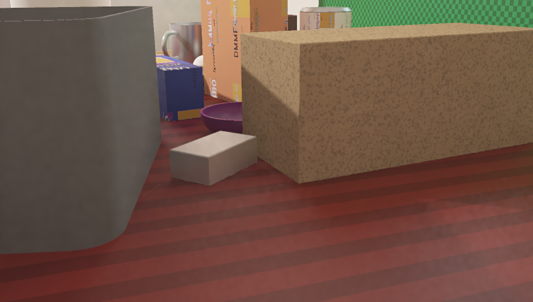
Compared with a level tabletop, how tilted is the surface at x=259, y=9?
90°
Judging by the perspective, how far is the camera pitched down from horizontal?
17°
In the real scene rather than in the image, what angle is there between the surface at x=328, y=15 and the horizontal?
89°
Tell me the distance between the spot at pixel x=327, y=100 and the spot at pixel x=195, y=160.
11.0 centimeters
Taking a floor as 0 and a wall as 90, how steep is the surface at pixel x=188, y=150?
2°
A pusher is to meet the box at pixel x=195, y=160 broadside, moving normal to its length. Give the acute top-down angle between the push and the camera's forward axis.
58°
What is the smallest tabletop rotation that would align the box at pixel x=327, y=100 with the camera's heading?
65°
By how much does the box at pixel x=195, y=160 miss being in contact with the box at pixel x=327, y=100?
0.7 centimeters
